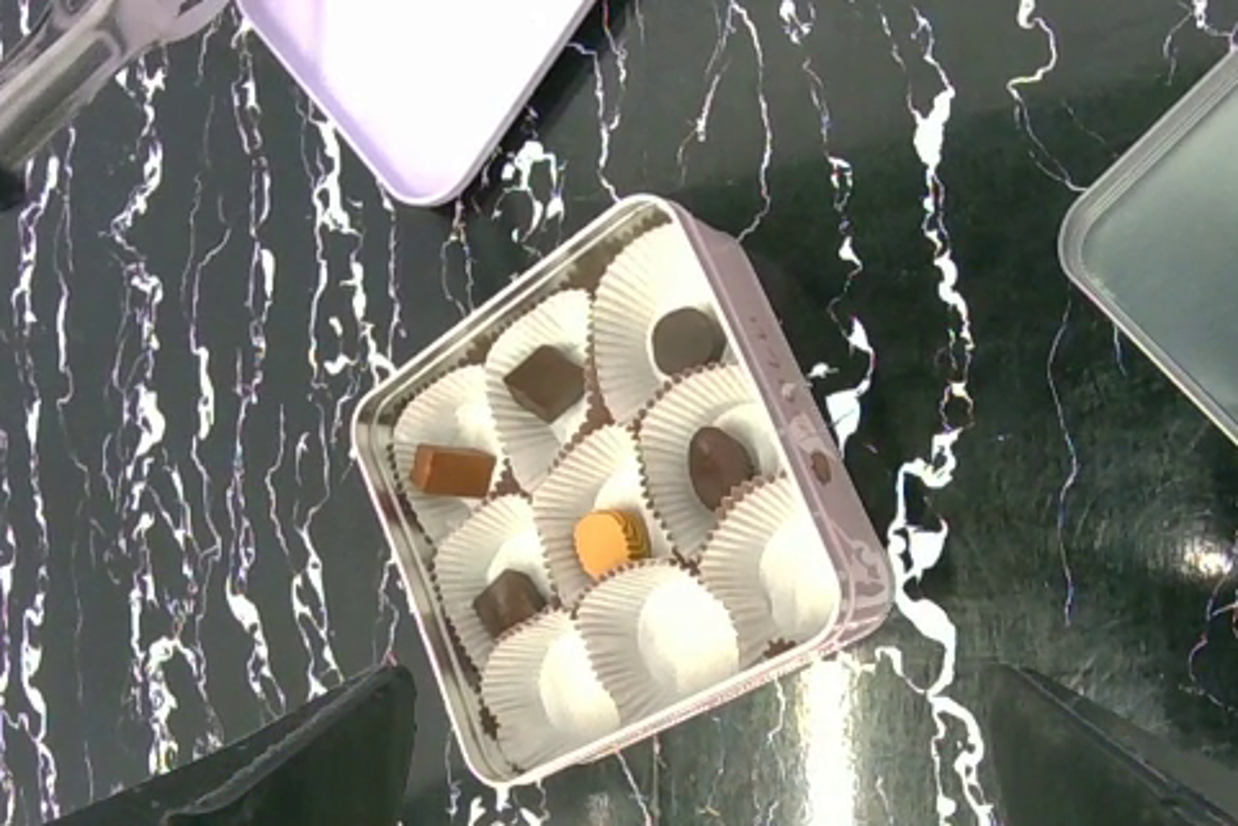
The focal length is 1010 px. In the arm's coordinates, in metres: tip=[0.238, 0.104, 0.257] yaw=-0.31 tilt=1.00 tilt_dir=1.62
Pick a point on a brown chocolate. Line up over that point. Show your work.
Brown chocolate: at (546, 382)
Where the gripper would land: (1032, 629)
Offset right in the picture ≈ -0.195 m
Offset up in the picture ≈ 0.105 m
Picture right, in the arm's axes = (cos(yaw), sin(yaw)) = (cos(-0.31), sin(-0.31)) = (0.952, -0.305)
Picture up, in the arm's axes = (-sin(yaw), cos(yaw)) = (0.305, 0.952)
Move = offset right × picture right + offset up × picture up = -0.195 × (0.952, -0.305) + 0.105 × (0.305, 0.952) = (-0.154, 0.159) m
Target = tip + move = (0.238, 0.104) + (-0.154, 0.159) = (0.084, 0.263) m
Distance to move = √((-0.154)² + 0.159²) = 0.221 m
Lined up before moving (within 0.02 m)? 0.221 ≥ 0.02, so no
